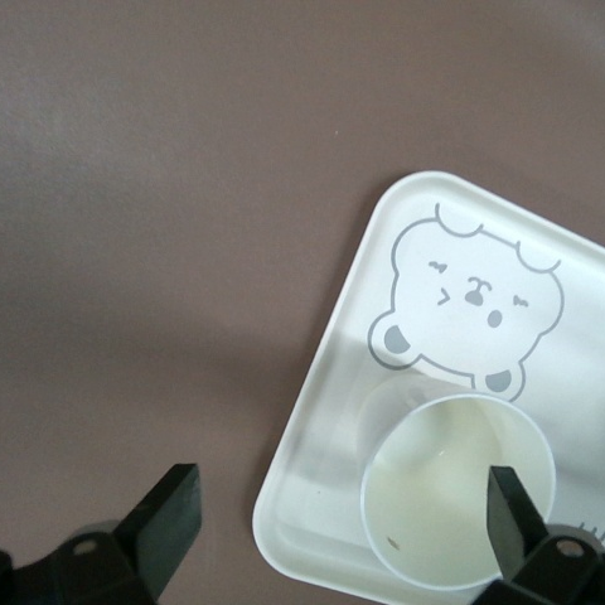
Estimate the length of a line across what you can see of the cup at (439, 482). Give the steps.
Physical size ≈ 9.0 cm
Endpoints: (362, 482), (555, 482)
Size in the image = 555 - 362 = 193 px
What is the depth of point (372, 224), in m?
0.24
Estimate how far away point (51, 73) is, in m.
0.22
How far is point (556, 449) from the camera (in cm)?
27.7
